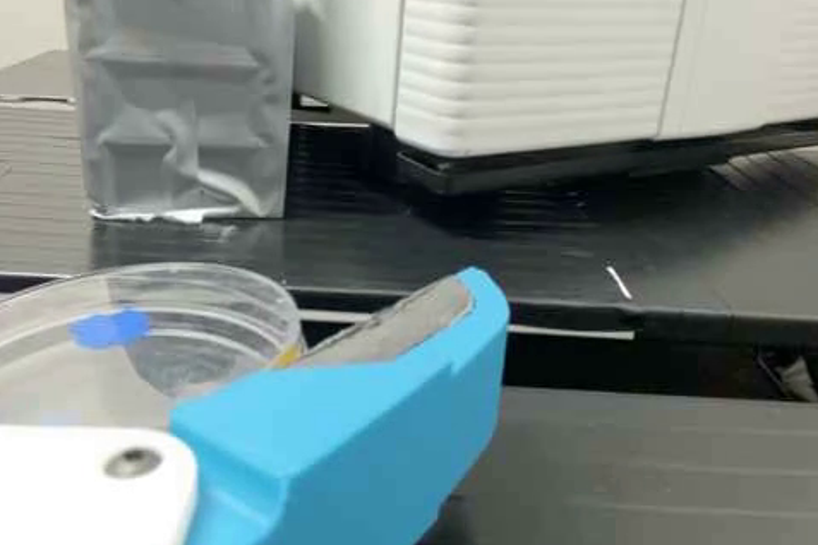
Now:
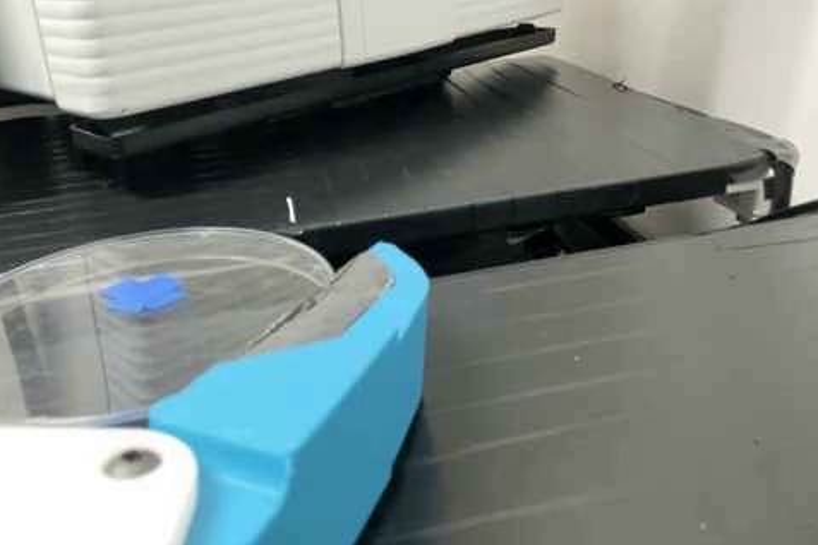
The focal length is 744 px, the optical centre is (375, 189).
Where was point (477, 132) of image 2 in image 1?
[791, 232]
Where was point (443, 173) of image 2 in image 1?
[773, 274]
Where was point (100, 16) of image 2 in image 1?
[473, 54]
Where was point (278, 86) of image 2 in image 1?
[591, 148]
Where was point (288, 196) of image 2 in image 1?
[609, 266]
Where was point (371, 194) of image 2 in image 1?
[700, 282]
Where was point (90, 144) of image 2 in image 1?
[417, 175]
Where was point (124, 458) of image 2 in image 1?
on the gripper
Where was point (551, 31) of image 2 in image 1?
out of view
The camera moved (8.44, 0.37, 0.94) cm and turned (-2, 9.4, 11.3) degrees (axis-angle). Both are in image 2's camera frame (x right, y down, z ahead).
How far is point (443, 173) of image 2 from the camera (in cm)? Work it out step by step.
Match in image 1: (773, 274)
Lens distortion: small
Without the rotation = (773, 274) rotated by (2, -9.4, -11.3) degrees = (633, 180)
Disparity in x = 633 - 443 = 190 px
Pixels from centre = 633 - 375 = 258 px
Depth = (focal length * move right - pixels from centre * move ahead) / disparity = (744 * 8.44 - 258 * 0.94) / 190 = (6279.36 - 242.52) / 190 = 6036.84 / 190 = 31.8 cm
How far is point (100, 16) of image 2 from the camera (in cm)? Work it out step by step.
Match in image 1: (473, 54)
Lens distortion: small
Without the rotation = (473, 54) rotated by (2, -9.4, -11.3) degrees = (320, 23)
Disparity in x = 320 - 100 = 220 px
Pixels from centre = 320 - 375 = -55 px
Depth = (focal length * move right - pixels from centre * move ahead) / disparity = (744 * 8.44 - (-55) * 0.94) / 220 = (6279.36 - (-51.7)) / 220 = 6331.06 / 220 = 28.8 cm
